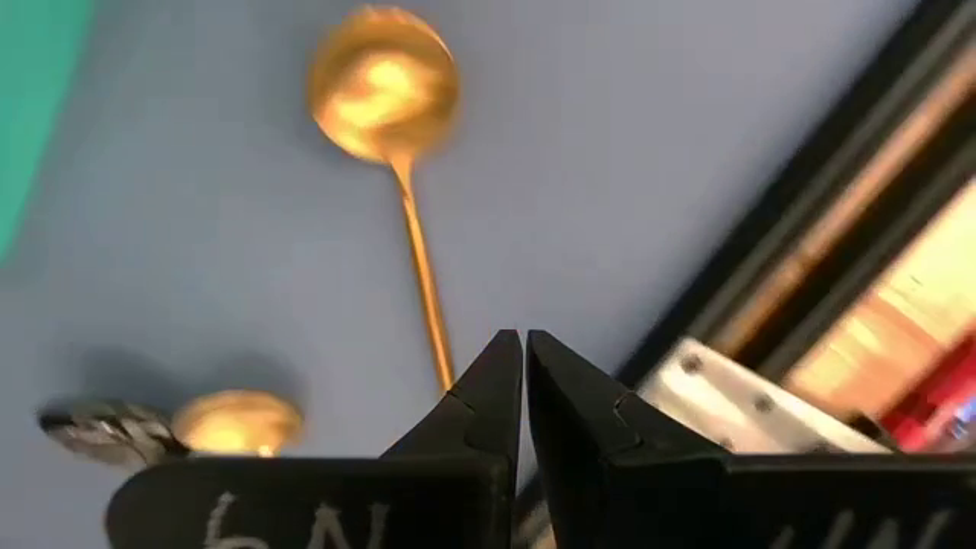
**What's the vertical misalignment between the gripper heading and the gold spoon near (385, 73), seen in the wrist cam?
[A] 59 mm down
[B] 59 mm up**
B

**Does reaching the gold handle mean moving the hand left or right?
[A] left
[B] right**
A

**tcp to the gold handle along the approach axis, how far
[A] 89 mm
[B] 132 mm
[C] 61 mm**
A

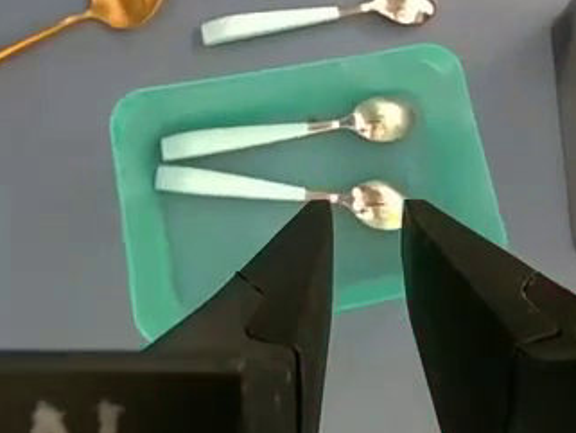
**What's the vertical misalignment between the gripper heading and the teal bin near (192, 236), seen in the wrist cam?
[A] 123 mm up
[B] 123 mm down**
B

**Does reaching the teal bin mean moving the hand left or right?
[A] right
[B] left**
B

**tcp to the teal bin along the approach axis, how far
[A] 74 mm
[B] 203 mm
[C] 123 mm**
B

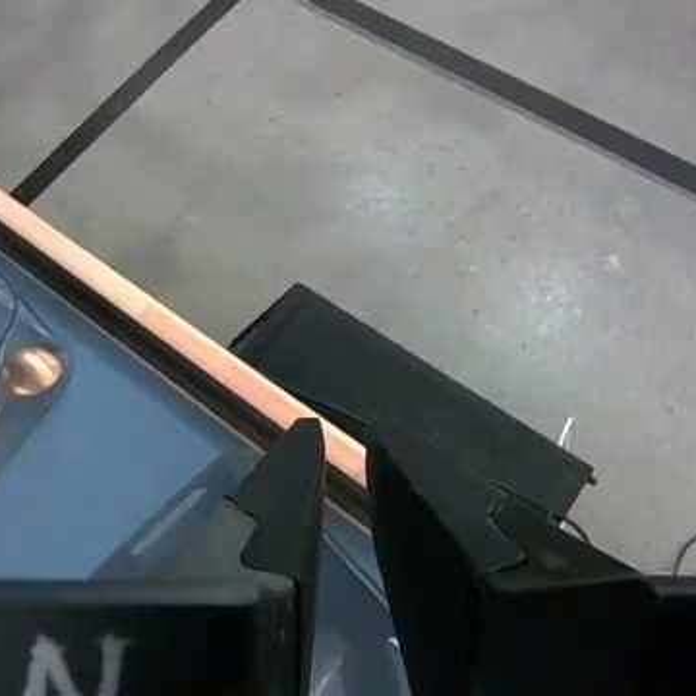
**Does reaching the gold spoon mean moving the hand left or right?
[A] right
[B] left**
B

**tcp to the gold spoon along the approach axis, how far
[A] 356 mm
[B] 986 mm
[C] 592 mm
[D] 1640 mm**
A

